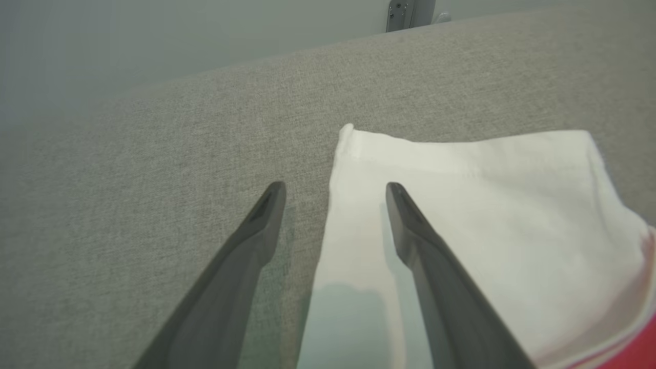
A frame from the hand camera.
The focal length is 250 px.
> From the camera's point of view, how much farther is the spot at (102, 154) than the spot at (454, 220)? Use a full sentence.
Subtracting the depth of the spot at (454, 220) from that of the spot at (102, 154) gives 43 mm.
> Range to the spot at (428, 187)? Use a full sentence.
The range from the camera to the spot at (428, 187) is 124 mm.
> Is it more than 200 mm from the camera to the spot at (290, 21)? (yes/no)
Yes
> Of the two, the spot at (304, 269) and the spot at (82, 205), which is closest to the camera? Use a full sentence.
For the spot at (304, 269) versus the spot at (82, 205), closer to the camera is the spot at (304, 269).
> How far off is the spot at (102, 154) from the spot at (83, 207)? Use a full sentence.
In the real scene, the spot at (83, 207) and the spot at (102, 154) are separated by 38 mm, point to point.
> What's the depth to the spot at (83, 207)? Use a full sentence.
The estimated depth of the spot at (83, 207) from the camera is 137 mm.
